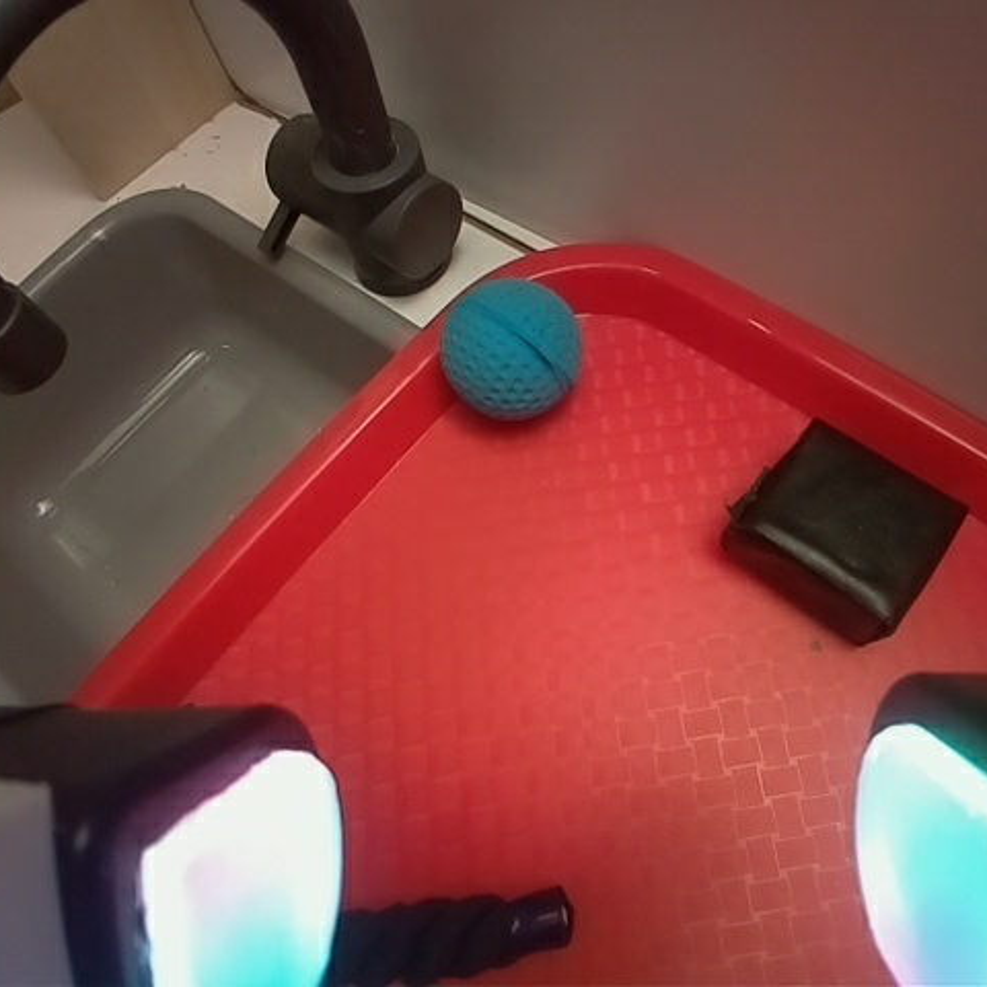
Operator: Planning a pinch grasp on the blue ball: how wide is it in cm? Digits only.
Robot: 3.9
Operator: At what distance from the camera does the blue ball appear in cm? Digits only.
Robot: 18.2
